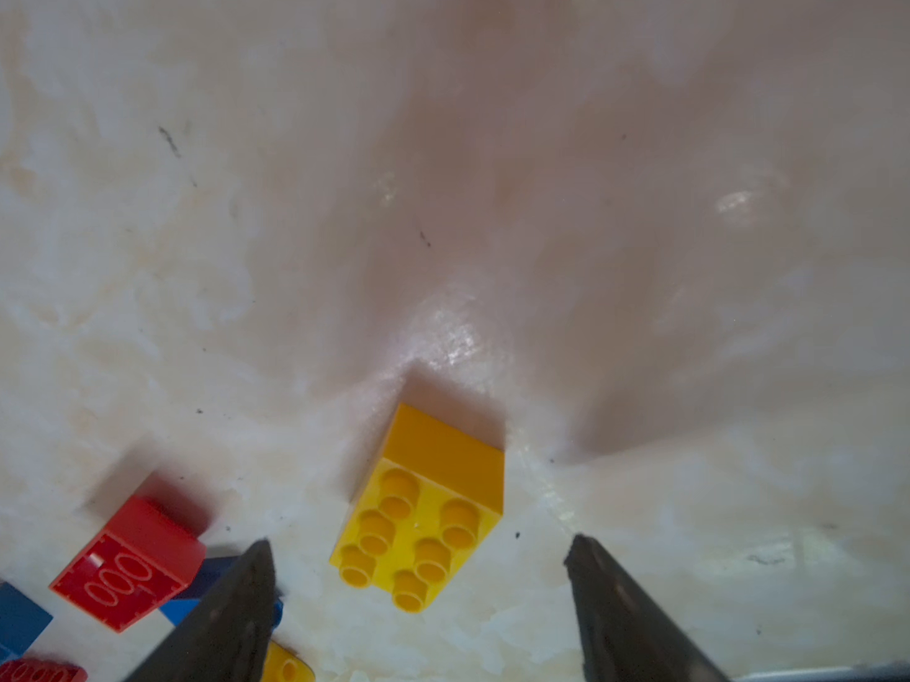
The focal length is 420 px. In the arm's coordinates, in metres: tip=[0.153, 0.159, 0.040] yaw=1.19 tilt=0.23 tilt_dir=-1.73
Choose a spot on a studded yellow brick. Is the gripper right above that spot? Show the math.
Studded yellow brick: pixel (433, 460)
Where the gripper would land: (426, 520)
Offset right in the image ≈ 0.000 m
Offset up in the image ≈ 0.013 m
Image right, in the arm's axes = (cos(yaw), sin(yaw)) = (cos(1.19), sin(1.19)) = (0.372, 0.928)
Image up, in the arm's axes = (-sin(yaw), cos(yaw)) = (-0.928, 0.372)
Move = offset right * image right + offset up * image up = 0.000 * (0.372, 0.928) + 0.013 * (-0.928, 0.372) = (-0.012, 0.005) m
Goal = tip + move = (0.153, 0.159) + (-0.012, 0.005) = (0.141, 0.164) m
Length of the move = sqrt((-0.012)^2 + 0.005^2) = 0.013 m
Lined up (within 0.02 m)? 0.013 < 0.02, so yes
